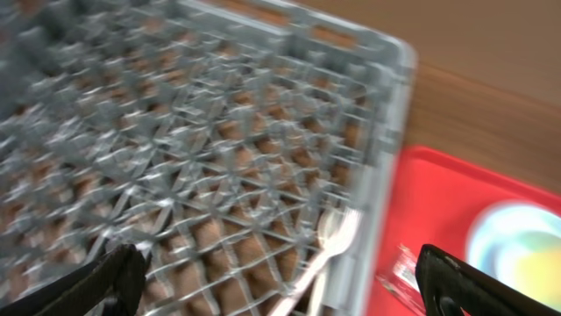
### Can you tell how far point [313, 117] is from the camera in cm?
about 41.5 centimeters

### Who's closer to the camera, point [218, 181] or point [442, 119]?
point [218, 181]

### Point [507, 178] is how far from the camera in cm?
about 39.9 centimeters

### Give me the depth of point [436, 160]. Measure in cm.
about 41.0 centimeters

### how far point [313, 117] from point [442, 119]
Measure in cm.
about 21.4 centimeters

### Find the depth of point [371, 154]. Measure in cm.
about 34.5 centimeters

